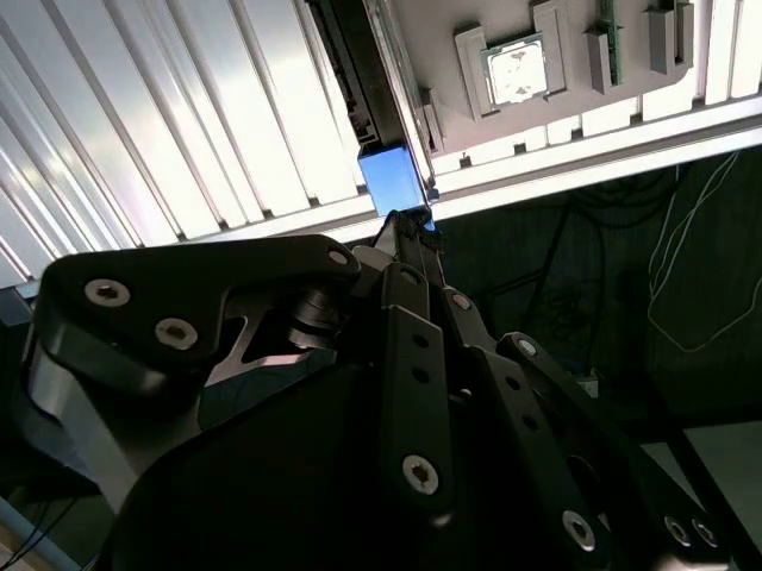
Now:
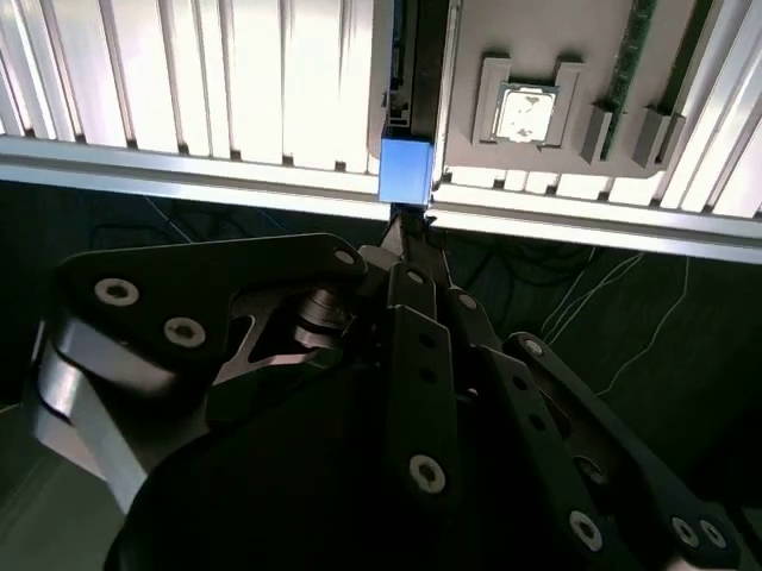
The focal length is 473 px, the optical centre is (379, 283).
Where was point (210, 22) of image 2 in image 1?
[203, 104]
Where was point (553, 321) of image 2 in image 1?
[659, 256]
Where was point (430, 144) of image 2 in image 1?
[403, 148]
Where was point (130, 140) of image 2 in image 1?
[179, 234]
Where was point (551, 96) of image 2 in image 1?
[537, 44]
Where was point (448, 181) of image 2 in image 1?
[468, 165]
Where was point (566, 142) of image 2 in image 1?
[570, 81]
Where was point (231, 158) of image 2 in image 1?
[265, 218]
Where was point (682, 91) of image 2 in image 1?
out of view
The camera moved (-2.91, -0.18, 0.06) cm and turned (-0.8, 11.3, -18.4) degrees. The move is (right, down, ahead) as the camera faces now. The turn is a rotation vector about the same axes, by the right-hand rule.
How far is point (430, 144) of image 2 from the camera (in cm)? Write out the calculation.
Match in image 1: (403, 148)
Lens distortion: small
With the camera's turn undone = (403, 148) rotated by (0.8, -11.3, 18.4) degrees = (354, 141)
Disparity in x = 354 − 430 = -76 px
Pixels from centre = 354 − 379 = -25 px
Depth = (focal length × move right − pixels from centre × move ahead) / disparity = (473 × (-2.91) − (-25) × 0.06) / (-76) = (-1376.43 − (-1.5)) / (-76) = -1374.93 / (-76) = 18.1 cm
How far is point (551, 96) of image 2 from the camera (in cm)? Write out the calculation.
Match in image 1: (537, 44)
Lens distortion: small
With the camera's turn undone = (537, 44) rotated by (0.8, -11.3, 18.4) degrees = (504, 95)
Disparity in x = 504 − 551 = -47 px
Pixels from centre = 504 − 379 = 125 px
Depth = (focal length × move right − pixels from centre × move ahead) / disparity = (473 × (-2.91) − 125 × 0.06) / (-47) = (-1376.43 − 7.5) / (-47) = -1383.93 / (-47) = 29.4 cm
